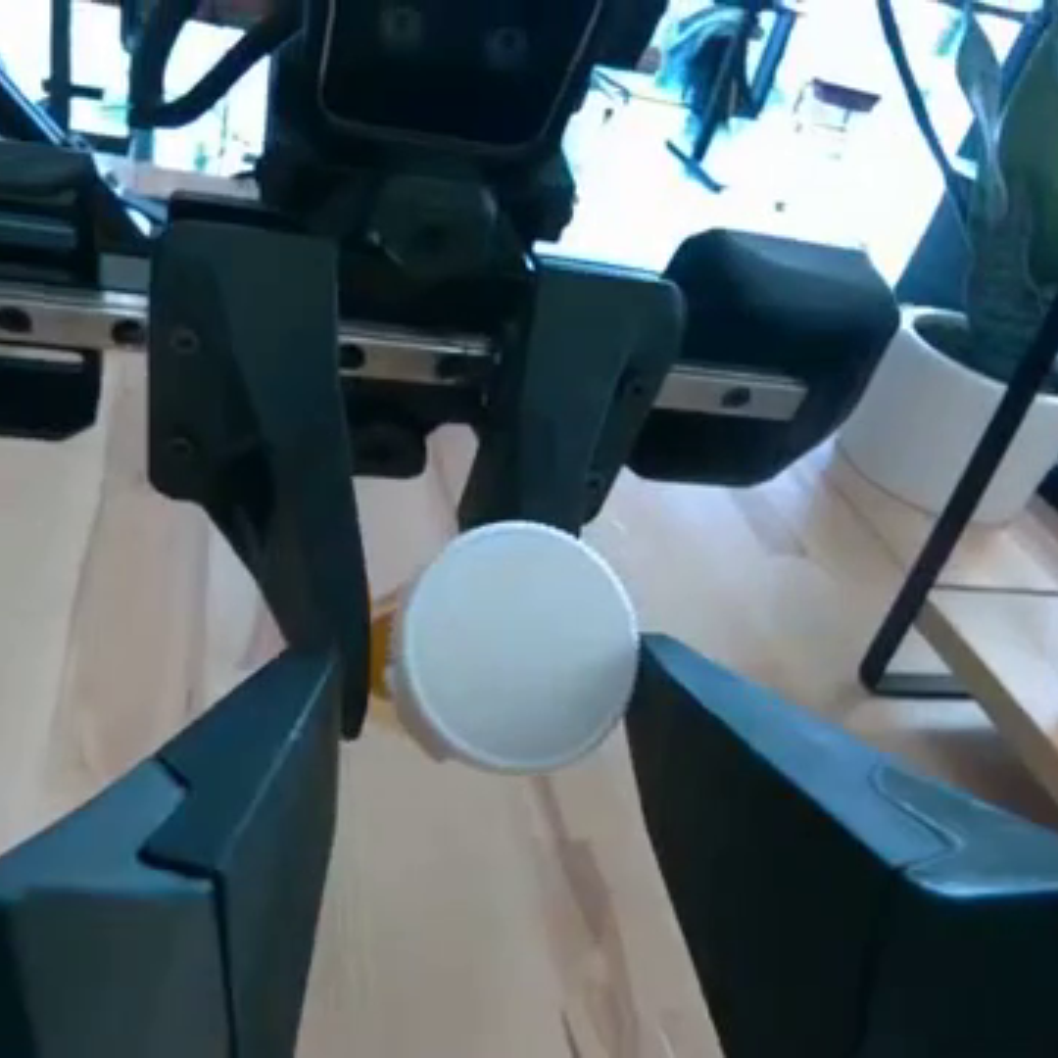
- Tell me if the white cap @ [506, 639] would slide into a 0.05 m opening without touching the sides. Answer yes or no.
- Yes.
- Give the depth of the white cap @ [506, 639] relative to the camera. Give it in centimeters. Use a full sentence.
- The z-distance from the camera to the white cap @ [506, 639] is 9.9 cm.
